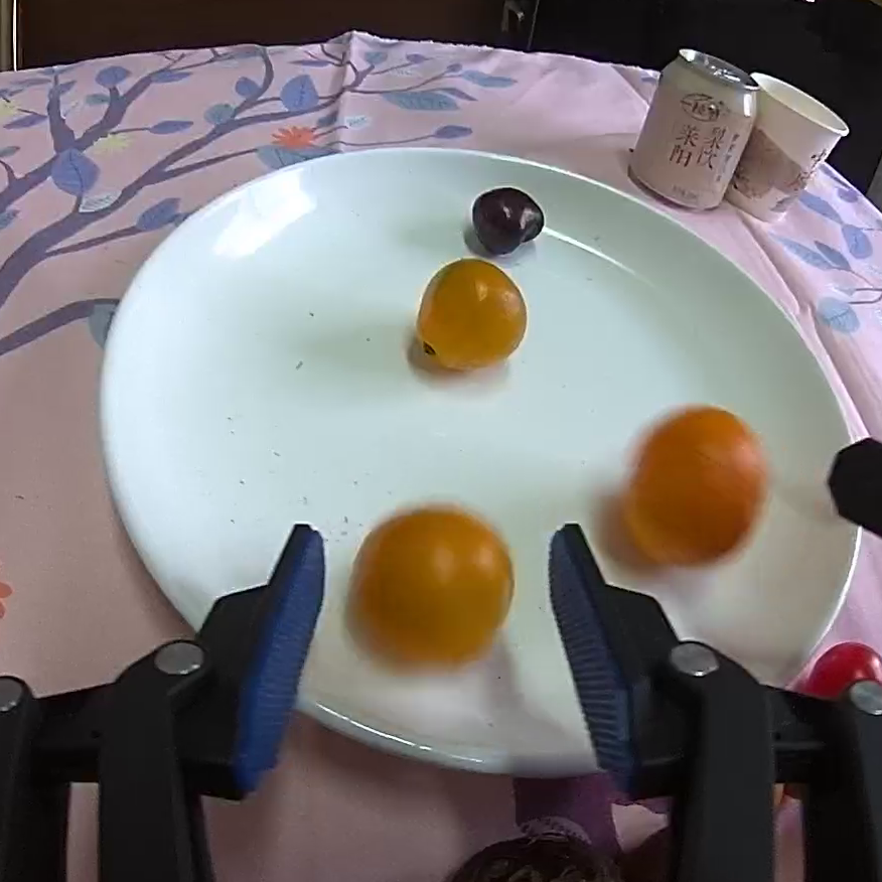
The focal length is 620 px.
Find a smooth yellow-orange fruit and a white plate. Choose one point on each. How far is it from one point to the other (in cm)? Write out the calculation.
Smooth yellow-orange fruit: pixel (430, 591), depth ≈ 13.1 cm
White plate: pixel (268, 401), depth ≈ 19.6 cm
Offset across the image ≈ 6.7 cm
Depth offset = 19.6 − 13.1 = 6.5 cm
Total distance = √(offset across the image² + depth offset²) = √(6.7² + 6.5²) = 9.3 cm
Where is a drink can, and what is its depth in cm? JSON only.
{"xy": [704, 110], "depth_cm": 30.6}
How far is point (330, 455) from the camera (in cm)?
18.8
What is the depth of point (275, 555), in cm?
15.9
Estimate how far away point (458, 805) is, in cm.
13.0
